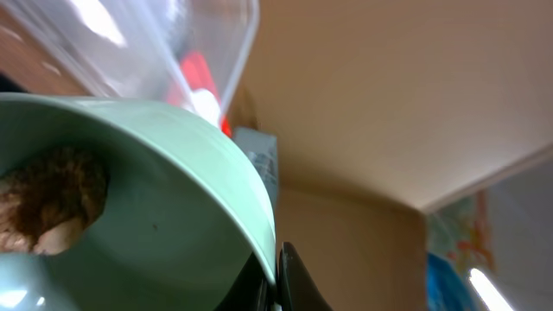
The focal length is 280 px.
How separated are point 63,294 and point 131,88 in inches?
9.20

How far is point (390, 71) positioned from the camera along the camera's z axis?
56.9 centimetres

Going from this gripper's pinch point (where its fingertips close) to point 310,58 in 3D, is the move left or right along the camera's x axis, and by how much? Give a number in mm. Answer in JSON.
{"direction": "right", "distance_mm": 71}

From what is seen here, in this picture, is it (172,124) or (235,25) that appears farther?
(235,25)

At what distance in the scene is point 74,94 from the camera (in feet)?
0.785

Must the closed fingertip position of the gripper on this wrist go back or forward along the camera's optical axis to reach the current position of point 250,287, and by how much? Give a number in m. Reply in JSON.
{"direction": "back", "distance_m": 0.032}

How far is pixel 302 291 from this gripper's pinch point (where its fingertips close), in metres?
0.035

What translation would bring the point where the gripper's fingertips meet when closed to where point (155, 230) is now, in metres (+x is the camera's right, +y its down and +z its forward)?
(-0.059, 0.003, 0.043)

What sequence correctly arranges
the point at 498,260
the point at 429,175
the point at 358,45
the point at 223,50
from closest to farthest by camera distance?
1. the point at 223,50
2. the point at 358,45
3. the point at 429,175
4. the point at 498,260

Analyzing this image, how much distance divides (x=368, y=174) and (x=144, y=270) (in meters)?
0.953

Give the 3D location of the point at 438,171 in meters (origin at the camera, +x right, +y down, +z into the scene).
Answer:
(0.506, 0.047, 0.875)

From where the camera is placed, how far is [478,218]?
7.027ft

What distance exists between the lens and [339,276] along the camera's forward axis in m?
1.118

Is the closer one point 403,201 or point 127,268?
point 127,268

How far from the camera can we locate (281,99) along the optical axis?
2.459 ft

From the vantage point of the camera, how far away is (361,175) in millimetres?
1028

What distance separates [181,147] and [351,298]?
46.66 inches

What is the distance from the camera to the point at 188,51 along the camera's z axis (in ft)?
1.180

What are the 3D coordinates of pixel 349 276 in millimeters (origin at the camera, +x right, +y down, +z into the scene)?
(288, 479, 1112)

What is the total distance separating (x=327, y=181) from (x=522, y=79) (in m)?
0.727

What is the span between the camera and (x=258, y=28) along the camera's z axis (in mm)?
554

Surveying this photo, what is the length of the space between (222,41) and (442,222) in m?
2.420

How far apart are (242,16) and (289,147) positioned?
64.1cm

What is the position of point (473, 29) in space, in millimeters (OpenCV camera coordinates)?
(318, -205, 448)

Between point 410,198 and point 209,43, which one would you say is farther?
point 410,198

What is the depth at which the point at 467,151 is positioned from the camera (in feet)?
2.454

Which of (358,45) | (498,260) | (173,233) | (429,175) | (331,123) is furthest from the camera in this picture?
(498,260)
